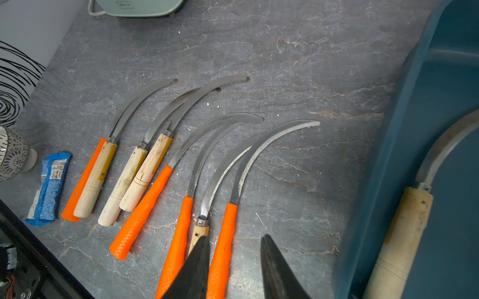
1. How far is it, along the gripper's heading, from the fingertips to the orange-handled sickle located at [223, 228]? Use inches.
~3.8 inches
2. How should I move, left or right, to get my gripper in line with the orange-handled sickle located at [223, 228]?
Left
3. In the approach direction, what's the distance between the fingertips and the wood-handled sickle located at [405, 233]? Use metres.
~0.050 metres
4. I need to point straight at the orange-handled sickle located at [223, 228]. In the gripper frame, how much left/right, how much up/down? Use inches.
0.7 inches left; 4.1 inches down
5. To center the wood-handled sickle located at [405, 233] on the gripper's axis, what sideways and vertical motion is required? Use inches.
6.5 inches right; 2.1 inches down
